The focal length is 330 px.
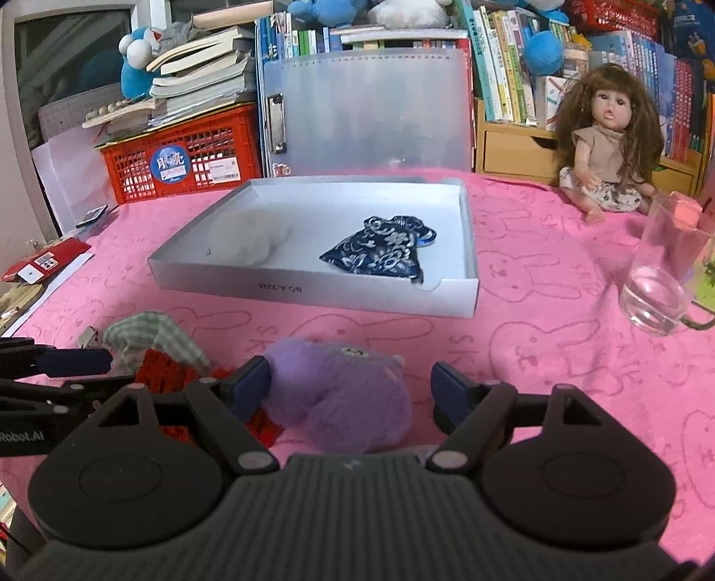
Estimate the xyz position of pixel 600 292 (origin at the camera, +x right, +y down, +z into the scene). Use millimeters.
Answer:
(229, 8, 245)

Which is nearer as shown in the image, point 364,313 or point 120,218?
point 364,313

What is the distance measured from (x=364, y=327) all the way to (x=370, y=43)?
0.468 metres

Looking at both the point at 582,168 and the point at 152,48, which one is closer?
the point at 582,168

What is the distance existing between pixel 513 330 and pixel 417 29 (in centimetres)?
48.1

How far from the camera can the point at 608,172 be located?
14.37 inches

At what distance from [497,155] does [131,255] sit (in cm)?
57.0

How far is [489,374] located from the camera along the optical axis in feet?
0.634

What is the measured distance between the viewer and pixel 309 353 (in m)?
0.128

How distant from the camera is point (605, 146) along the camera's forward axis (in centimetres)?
35.2

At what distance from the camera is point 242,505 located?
1.68 inches

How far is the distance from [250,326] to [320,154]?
352 mm

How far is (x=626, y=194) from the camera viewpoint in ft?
1.195

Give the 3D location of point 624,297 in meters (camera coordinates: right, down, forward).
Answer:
(0.241, 0.012, 0.222)

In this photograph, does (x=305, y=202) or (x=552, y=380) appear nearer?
(x=552, y=380)

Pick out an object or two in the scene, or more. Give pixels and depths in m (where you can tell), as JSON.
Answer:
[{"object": "drinking glass", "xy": [662, 277]}, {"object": "blue patterned pouch", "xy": [384, 250], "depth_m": 0.260}, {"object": "purple plush toy", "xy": [340, 389], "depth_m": 0.121}, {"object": "doll", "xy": [603, 148], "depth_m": 0.353}, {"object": "red crate", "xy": [179, 161], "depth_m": 0.545}, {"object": "shallow white box", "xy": [313, 291], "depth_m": 0.251}]

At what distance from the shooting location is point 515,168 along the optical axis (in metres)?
0.480

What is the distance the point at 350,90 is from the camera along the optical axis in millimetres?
454
